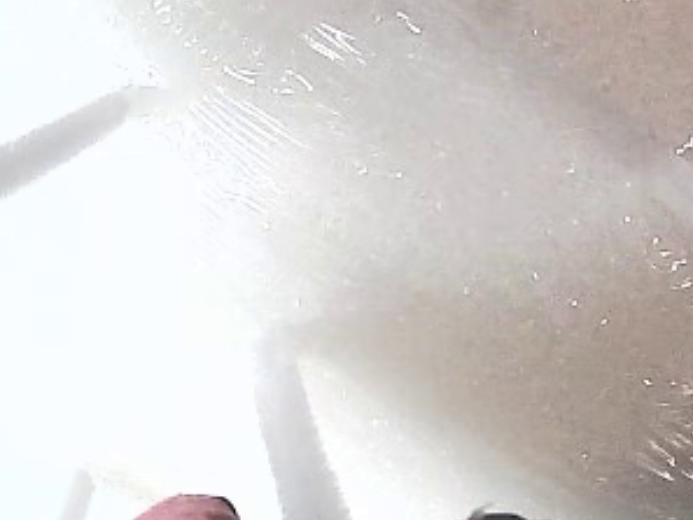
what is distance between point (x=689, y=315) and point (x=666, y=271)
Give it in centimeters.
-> 1.0 centimeters.
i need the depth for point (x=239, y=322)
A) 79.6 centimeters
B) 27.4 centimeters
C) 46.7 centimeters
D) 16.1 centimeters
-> D
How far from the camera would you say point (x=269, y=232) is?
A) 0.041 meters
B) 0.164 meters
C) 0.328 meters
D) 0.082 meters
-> B
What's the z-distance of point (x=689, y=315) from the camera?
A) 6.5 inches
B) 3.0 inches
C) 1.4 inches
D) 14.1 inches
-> A
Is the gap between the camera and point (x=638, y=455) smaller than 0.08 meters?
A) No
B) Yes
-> A
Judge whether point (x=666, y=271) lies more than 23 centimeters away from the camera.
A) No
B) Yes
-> A
